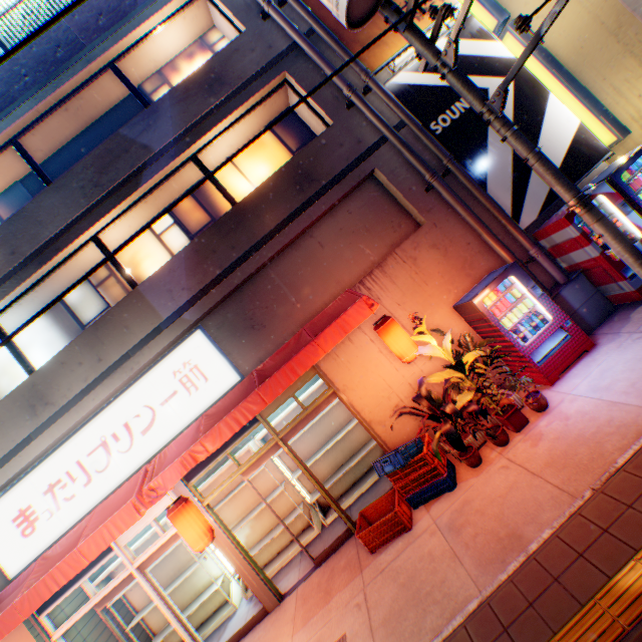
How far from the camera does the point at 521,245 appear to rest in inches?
259

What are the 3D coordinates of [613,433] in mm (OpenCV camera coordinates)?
(3654, 1410, 4012)

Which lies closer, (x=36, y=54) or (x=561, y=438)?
(x=561, y=438)

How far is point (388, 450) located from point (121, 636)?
6423 millimetres

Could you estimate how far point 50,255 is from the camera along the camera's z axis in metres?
6.83

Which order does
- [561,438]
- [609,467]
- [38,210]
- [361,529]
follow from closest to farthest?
[609,467], [561,438], [361,529], [38,210]

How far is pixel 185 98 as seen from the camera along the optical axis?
7.14 metres

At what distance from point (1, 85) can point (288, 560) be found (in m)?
12.7

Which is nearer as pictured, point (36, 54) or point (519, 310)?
point (519, 310)

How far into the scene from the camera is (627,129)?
8828mm

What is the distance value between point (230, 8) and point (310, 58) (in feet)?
7.28

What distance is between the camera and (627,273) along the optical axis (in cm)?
589

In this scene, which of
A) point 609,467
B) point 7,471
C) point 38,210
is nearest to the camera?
point 609,467

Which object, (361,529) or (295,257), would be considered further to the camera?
(295,257)

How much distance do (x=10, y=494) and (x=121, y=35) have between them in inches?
403

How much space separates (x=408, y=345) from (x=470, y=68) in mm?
6249

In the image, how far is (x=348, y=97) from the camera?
688 centimetres

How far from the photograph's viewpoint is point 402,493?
569 centimetres

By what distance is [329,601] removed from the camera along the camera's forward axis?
17.4 ft

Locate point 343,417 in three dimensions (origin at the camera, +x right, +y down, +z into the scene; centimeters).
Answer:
(59, 252, 834)

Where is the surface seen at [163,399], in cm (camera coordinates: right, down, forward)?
(-334, 166, 678)

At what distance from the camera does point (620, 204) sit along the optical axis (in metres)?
5.94

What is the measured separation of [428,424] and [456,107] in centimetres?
660
